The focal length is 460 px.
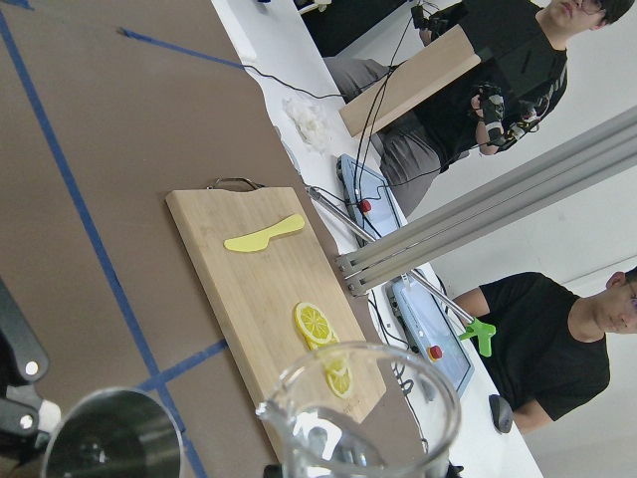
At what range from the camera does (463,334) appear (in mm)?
1243

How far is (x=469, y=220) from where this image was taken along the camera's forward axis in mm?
616

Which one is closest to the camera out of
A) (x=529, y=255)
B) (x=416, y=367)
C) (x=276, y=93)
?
(x=416, y=367)

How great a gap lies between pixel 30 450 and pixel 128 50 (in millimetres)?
518

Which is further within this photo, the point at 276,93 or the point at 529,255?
the point at 529,255

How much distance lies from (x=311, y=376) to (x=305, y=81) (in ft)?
4.011

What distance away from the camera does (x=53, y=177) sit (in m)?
0.409

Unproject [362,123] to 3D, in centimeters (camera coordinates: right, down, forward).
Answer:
(12.4, -32.7, 132.8)

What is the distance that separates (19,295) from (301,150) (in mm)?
772

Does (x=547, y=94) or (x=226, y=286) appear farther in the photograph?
(x=547, y=94)

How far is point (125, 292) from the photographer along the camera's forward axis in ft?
1.360

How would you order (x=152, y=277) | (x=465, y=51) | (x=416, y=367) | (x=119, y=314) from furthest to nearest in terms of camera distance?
(x=465, y=51), (x=152, y=277), (x=119, y=314), (x=416, y=367)

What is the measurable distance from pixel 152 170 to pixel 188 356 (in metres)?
0.209

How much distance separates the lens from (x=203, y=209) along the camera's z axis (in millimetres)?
518

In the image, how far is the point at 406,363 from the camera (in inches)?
5.30

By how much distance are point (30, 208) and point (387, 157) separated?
1.329 meters

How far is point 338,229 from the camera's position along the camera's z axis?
100.5 centimetres

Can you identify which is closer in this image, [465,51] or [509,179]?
[509,179]

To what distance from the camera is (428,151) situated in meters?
1.607

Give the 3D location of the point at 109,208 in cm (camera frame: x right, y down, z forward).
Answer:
(-20.1, -2.8, 44.2)

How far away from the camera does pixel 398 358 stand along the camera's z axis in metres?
0.138

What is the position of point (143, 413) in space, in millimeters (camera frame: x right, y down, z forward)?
(-68, 68, 179)

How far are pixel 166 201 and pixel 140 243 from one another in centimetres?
6.6
